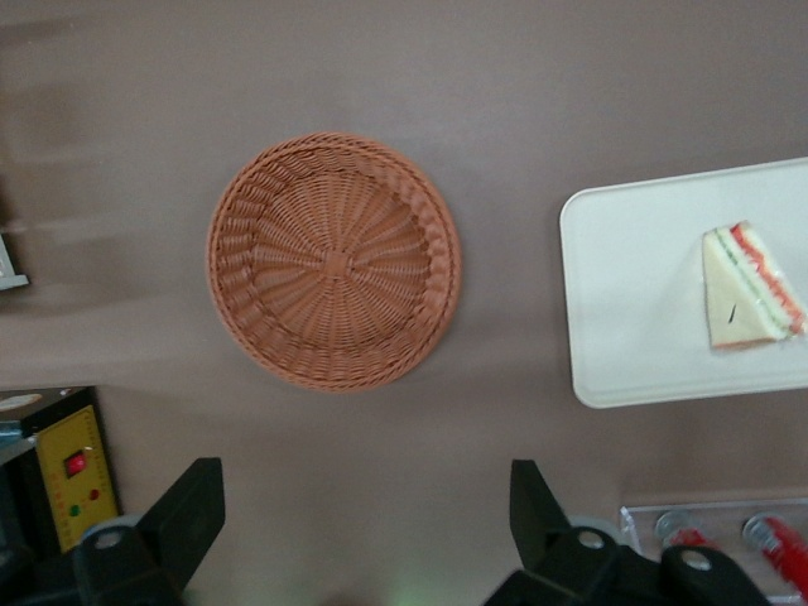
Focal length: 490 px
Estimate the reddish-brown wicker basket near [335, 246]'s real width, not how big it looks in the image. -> approximately 28.9 centimeters
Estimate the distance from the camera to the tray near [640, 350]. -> approximately 59.5 centimeters
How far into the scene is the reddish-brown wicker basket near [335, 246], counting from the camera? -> approximately 58.6 centimeters
